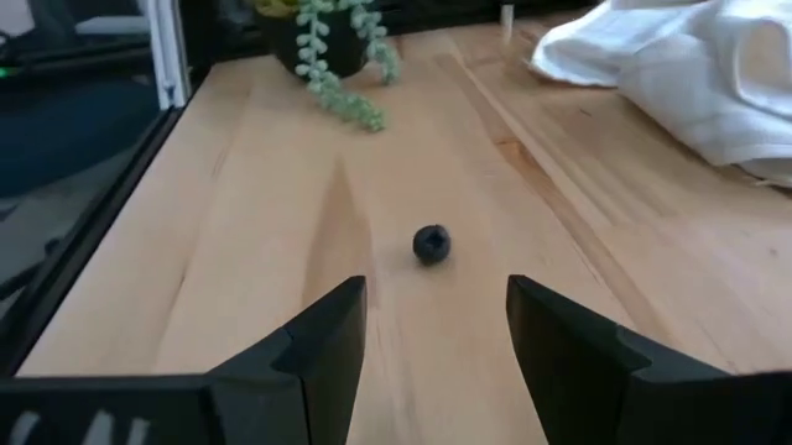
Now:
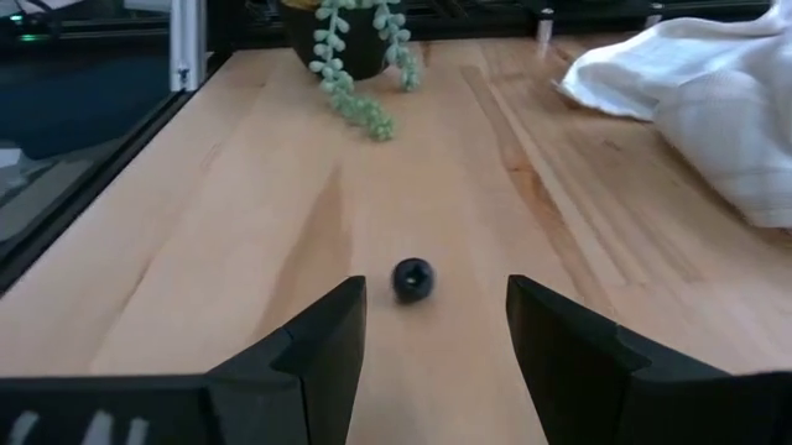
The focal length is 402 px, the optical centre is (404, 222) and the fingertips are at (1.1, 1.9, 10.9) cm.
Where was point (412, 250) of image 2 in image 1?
[426, 221]
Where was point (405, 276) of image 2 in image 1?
[424, 242]
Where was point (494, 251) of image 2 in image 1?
[497, 213]
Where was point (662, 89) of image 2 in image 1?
[622, 57]
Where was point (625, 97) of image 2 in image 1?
[590, 67]
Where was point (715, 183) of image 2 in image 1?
[677, 133]
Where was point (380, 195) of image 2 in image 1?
[385, 180]
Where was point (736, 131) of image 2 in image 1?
[690, 86]
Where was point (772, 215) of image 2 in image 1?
[726, 153]
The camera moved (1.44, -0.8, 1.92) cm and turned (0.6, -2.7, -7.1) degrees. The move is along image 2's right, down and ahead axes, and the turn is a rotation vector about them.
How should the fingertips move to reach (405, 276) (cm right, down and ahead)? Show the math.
In image 1: (424, 242)
Lens distortion: small
With the camera's turn undone = (424, 242) rotated by (-0.6, 2.7, 7.1) degrees = (440, 250)
Parallax in x = 440 − 405 = 35 px
Pixels from centre = 440 − 404 = 36 px
Depth = (focal length × move right − pixels from centre × move ahead) / parallax = (402 × 1.44 − 36 × 1.92) / 35 = (578.88 − 69.12) / 35 = 509.76 / 35 = 14.6 cm
Right of the camera = (x − centre x) × depth / focal length = (405 − 404) × 14.6 / 402 = 0.0 cm
Down from the camera = (y − centre y) × depth / focal length = (276 − 222) × 14.6 / 402 = 2.0 cm
Offset = (right, down, depth) − fingertips = (0.0, 2.0, 14.6) − (1.1, 1.9, 10.9) = (-1.1, 0.1, 3.7) cm
Between the fingers? no
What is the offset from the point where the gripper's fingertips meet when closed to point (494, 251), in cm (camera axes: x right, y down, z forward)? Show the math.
In image 1: (497, 213)
Lens distortion: small
With the camera's turn undone = (497, 213) rotated by (-0.6, 2.7, 7.1) degrees = (517, 230)
Parallax in x = 517 − 494 = 23 px
Pixels from centre = 517 − 404 = 113 px
Depth = (focal length × move right − pixels from centre × move ahead) / parallax = (402 × 1.44 − 113 × 1.92) / 23 = (578.88 − 216.96) / 23 = 361.92 / 23 = 15.7 cm
Right of the camera = (x − centre x) × depth / focal length = (494 − 404) × 15.7 / 402 = 3.5 cm
Down from the camera = (y − centre y) × depth / focal length = (251 − 222) × 15.7 / 402 = 1.1 cm
Offset = (right, down, depth) − fingertips = (3.5, 1.1, 15.7) − (1.1, 1.9, 10.9) = (2.4, -0.8, 4.8) cm
Between the fingers? no
